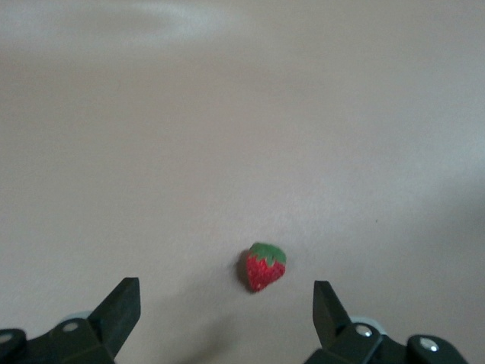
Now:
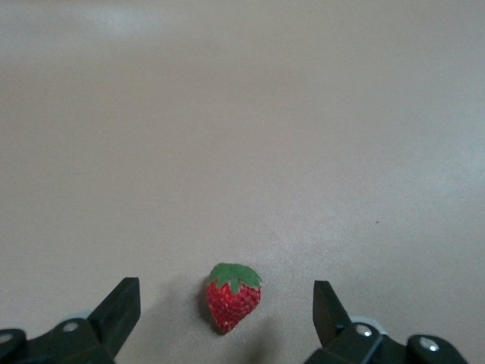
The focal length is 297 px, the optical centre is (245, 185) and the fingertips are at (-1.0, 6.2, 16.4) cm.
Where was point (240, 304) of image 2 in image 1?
[272, 274]
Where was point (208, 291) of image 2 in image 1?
[248, 262]
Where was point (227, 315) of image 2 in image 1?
[261, 280]
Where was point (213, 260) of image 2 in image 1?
[250, 238]
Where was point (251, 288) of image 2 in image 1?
[280, 264]
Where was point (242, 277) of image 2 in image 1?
[275, 255]
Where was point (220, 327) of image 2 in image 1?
[253, 288]
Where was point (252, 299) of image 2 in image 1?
[280, 271]
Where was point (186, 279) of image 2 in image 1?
[229, 251]
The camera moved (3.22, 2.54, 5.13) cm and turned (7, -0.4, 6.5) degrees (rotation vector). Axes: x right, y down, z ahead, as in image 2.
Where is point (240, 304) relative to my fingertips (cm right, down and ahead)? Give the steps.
Match in image 1: (272, 274)
Lens distortion: small
Without the rotation = (272, 274) rotated by (-7, 0.4, -6.5) degrees = (288, 311)
Shift in x = 288 - 240 = 48 px
Pixels from centre = 288 - 245 = 43 px
Depth = (focal length · move right - pixels from centre · move ahead) / shift = (297 · 3.22 - 43 · 5.13) / 48 = (956.34 - 220.59) / 48 = 735.75 / 48 = 15.3 cm
Right of the camera = (x - centre x) · depth / focal length = (240 - 245) · 15.3 / 297 = -0.3 cm
Down from the camera = (y - centre y) · depth / focal length = (304 - 185) · 15.3 / 297 = 6.1 cm
Offset = (right, down, depth) - fingertips = (-0.3, 6.1, 15.3) - (-1.0, 6.2, 16.4) = (0.7, -0.1, -1.1) cm
Would the fingertips close on that exact spot? yes
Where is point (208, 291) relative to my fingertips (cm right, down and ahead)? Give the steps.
Match in image 1: (248, 262)
Lens distortion: small
Without the rotation = (248, 262) rotated by (-7, 0.4, -6.5) degrees = (261, 301)
Shift in x = 261 - 208 = 53 px
Pixels from centre = 261 - 245 = 16 px
Depth = (focal length · move right - pixels from centre · move ahead) / shift = (297 · 3.22 - 16 · 5.13) / 53 = (956.34 - 82.08) / 53 = 874.26 / 53 = 16.5 cm
Right of the camera = (x - centre x) · depth / focal length = (208 - 245) · 16.5 / 297 = -2.1 cm
Down from the camera = (y - centre y) · depth / focal length = (291 - 185) · 16.5 / 297 = 5.9 cm
Offset = (right, down, depth) - fingertips = (-2.1, 5.9, 16.5) - (-1.0, 6.2, 16.4) = (-1.1, -0.3, 0.1) cm
Would the fingertips close on that exact spot? yes
